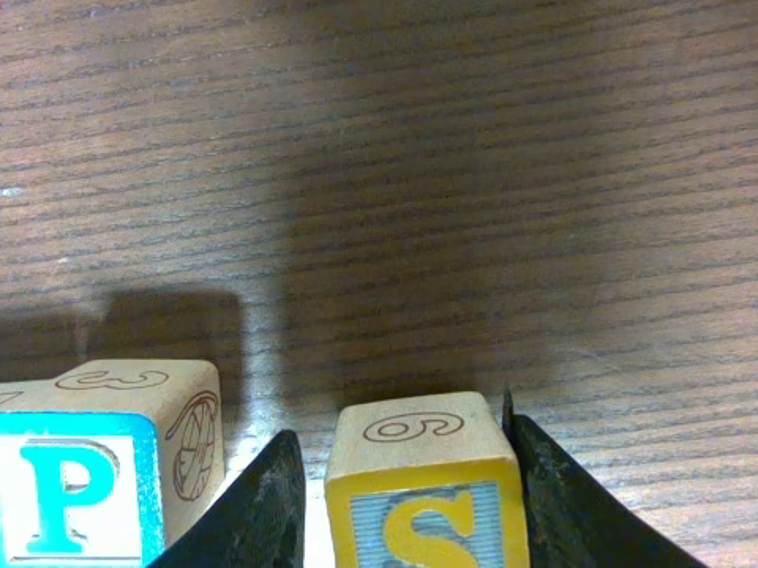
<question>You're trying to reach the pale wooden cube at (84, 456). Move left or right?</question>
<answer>left</answer>
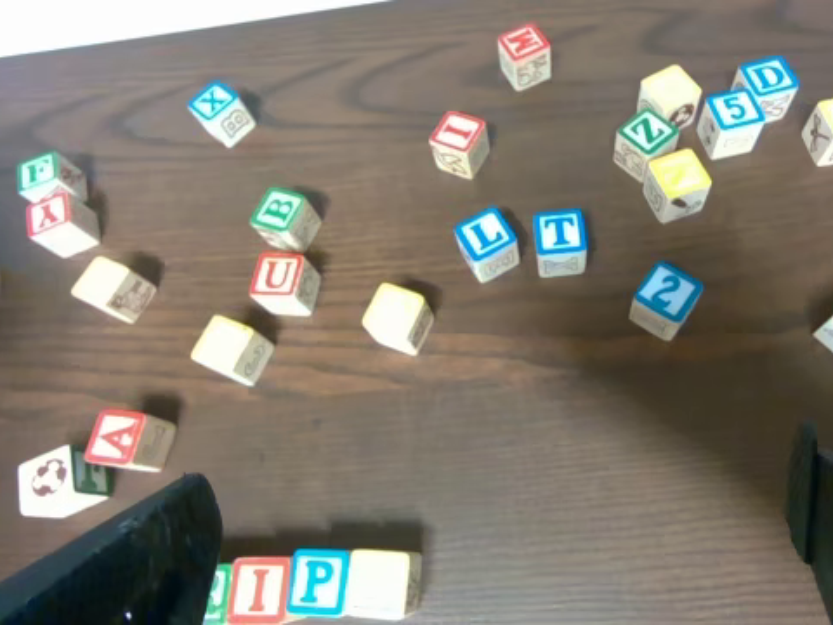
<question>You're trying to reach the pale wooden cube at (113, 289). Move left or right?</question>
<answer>left</answer>
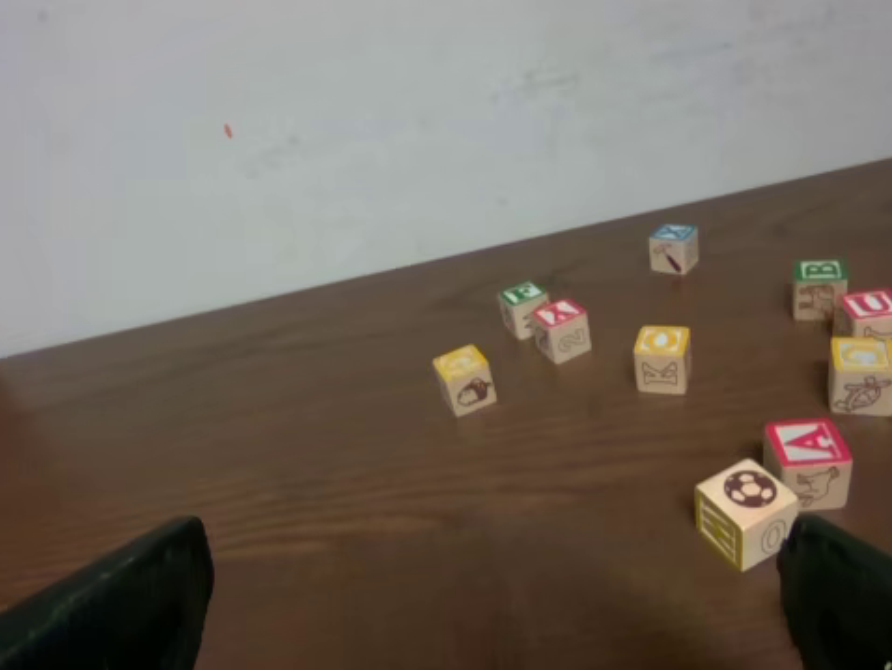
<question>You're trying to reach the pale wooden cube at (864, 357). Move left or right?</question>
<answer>right</answer>
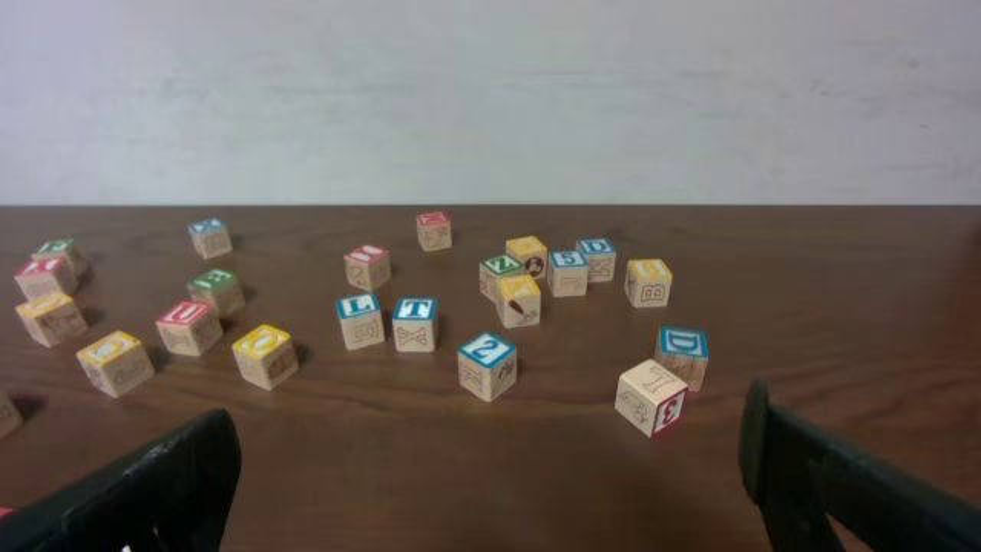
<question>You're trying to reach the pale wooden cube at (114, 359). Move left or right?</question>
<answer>left</answer>
